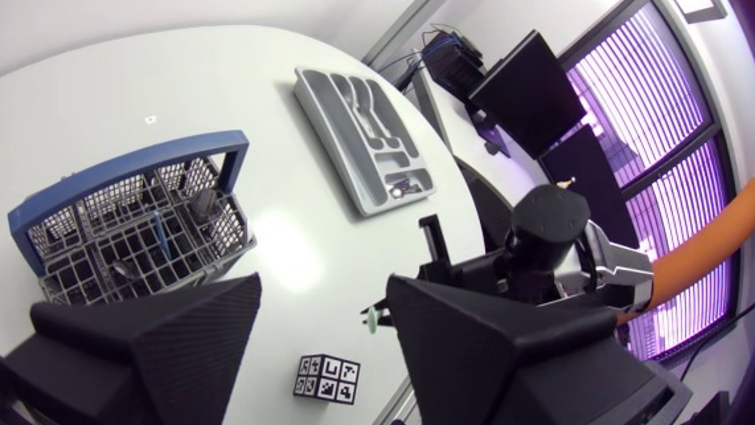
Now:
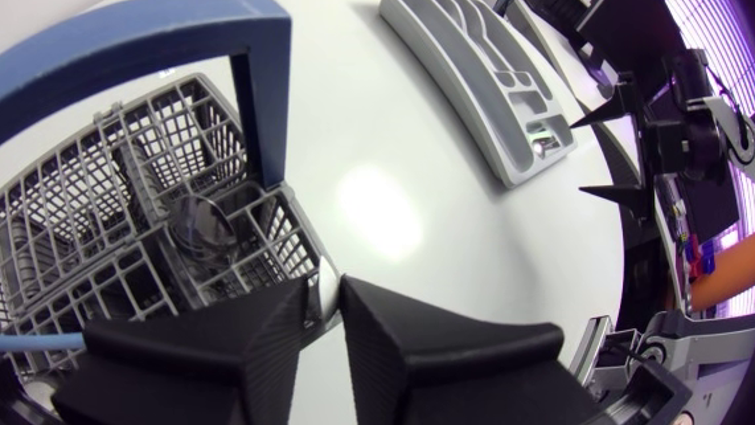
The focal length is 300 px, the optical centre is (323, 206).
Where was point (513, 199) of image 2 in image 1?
[369, 224]
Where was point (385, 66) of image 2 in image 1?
[289, 132]
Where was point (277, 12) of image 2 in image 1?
[244, 140]
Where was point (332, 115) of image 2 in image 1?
[250, 163]
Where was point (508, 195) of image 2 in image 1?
[365, 221]
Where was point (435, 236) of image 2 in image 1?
[308, 240]
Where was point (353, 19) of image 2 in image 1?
[273, 93]
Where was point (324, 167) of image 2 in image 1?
[243, 194]
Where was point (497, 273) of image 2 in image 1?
[353, 268]
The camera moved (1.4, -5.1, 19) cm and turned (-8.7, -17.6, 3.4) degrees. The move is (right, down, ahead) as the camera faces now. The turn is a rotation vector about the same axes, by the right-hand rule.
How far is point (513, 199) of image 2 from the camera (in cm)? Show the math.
In image 1: (369, 224)
Lens distortion: too large to triangulate
Estimated depth ~ 33.2 cm
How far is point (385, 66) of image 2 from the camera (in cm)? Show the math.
In image 1: (289, 132)
Lens distortion: too large to triangulate
Estimated depth ~ 35.6 cm
